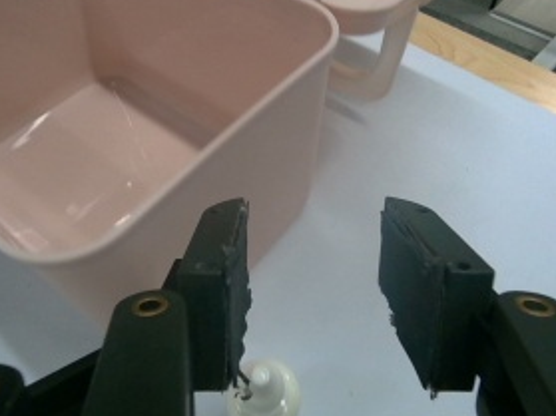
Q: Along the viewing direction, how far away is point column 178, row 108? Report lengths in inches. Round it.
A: 13 in.
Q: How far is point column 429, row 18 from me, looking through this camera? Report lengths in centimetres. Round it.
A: 44 cm.
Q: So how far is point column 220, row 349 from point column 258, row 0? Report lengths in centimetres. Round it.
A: 19 cm.
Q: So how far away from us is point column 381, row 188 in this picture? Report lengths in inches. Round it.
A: 12 in.
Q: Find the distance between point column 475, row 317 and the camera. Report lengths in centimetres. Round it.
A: 7 cm.
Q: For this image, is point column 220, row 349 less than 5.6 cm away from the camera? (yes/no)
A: No.
